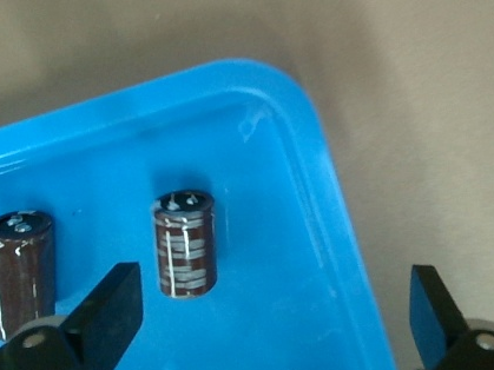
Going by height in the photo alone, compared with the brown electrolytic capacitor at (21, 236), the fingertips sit lower.
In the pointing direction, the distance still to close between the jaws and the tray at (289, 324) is 9 centimeters.
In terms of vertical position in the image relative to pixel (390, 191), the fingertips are further down.
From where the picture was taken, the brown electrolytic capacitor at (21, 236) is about 22 centimeters away.
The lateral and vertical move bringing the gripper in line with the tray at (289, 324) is 0 centimeters to the right and 6 centimeters down.
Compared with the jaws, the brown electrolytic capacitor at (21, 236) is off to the left.
